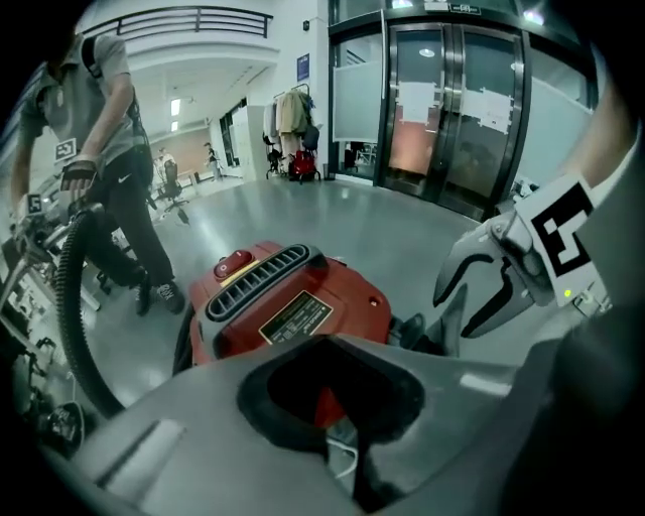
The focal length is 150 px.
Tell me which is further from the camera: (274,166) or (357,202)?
(274,166)

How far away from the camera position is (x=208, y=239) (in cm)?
116.9

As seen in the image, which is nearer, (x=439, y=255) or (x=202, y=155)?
(x=439, y=255)

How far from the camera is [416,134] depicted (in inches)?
53.28

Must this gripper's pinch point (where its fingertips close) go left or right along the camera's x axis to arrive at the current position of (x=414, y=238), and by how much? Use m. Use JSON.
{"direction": "right", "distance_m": 0.674}

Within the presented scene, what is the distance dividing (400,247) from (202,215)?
2269 mm

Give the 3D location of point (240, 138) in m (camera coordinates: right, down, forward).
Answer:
(-1.891, -2.679, 2.612)

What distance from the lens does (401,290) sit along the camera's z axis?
2.335ft

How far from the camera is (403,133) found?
1.44 metres

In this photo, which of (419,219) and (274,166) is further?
(274,166)

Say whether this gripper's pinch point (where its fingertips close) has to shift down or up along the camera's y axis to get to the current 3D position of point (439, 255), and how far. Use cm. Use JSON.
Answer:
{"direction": "up", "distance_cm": 7.1}

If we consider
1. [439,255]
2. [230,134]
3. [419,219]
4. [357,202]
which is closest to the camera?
[439,255]

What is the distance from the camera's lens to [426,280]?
0.75 m

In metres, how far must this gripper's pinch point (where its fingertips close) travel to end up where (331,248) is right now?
0.89

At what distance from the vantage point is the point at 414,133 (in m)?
1.36

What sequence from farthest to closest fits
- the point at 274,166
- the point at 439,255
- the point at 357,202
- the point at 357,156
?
the point at 274,166, the point at 357,156, the point at 357,202, the point at 439,255

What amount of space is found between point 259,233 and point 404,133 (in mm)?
2043

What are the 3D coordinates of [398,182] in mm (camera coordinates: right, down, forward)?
(1011, -1035, 1844)

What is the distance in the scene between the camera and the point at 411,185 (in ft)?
5.72

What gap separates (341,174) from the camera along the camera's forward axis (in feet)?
7.69

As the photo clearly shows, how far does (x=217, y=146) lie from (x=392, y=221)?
7244 mm

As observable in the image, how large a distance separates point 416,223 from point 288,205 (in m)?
1.30

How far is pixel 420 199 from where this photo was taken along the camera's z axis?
173.7cm

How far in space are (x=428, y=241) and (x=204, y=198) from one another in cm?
340.7

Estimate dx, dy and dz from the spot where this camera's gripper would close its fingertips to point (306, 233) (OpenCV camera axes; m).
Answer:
(-0.145, -0.242, 1.027)

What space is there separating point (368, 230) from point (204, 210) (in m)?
2.17

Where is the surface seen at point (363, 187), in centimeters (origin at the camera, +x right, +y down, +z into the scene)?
(54.1, -99.2, 199.8)
